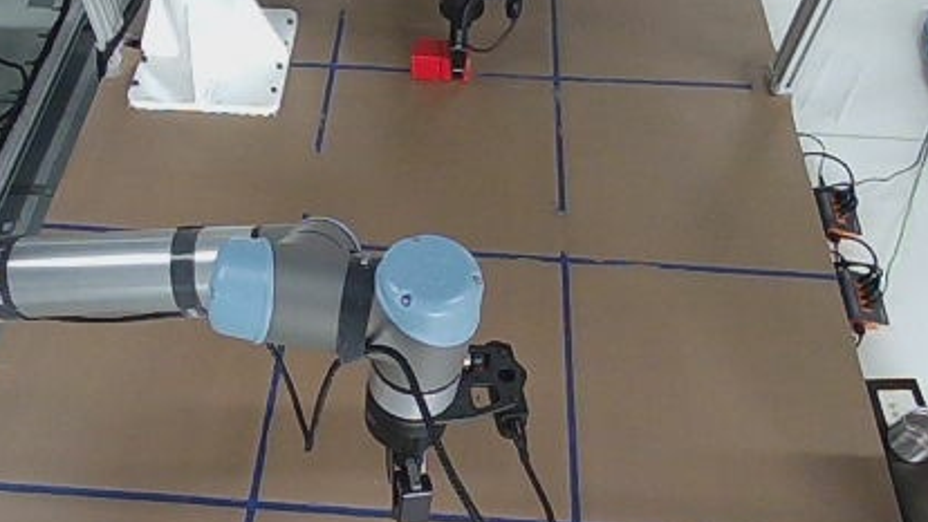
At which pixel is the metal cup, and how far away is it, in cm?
(915, 435), 108.7 cm
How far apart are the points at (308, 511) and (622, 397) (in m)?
0.438
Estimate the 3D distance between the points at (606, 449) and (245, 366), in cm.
49.3
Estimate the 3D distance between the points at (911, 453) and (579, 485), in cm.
44.9
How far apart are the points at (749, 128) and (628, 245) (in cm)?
34.4
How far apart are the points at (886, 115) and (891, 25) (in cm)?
27.5
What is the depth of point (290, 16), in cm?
153.7
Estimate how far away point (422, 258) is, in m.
0.575
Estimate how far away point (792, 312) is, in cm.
118.6
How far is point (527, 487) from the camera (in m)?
1.040
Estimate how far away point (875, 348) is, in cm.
126.5
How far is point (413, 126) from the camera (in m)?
1.396
